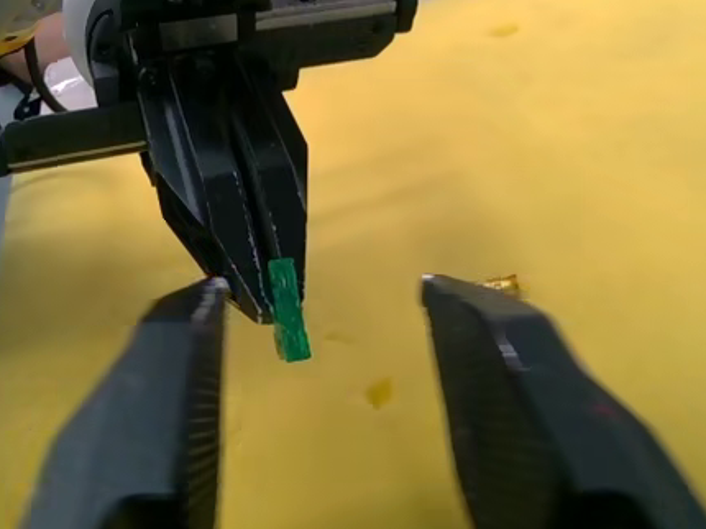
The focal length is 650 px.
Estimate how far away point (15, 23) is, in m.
0.246
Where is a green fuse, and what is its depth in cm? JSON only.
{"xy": [288, 309], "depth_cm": 11.6}
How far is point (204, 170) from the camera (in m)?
0.133
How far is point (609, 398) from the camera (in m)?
0.065
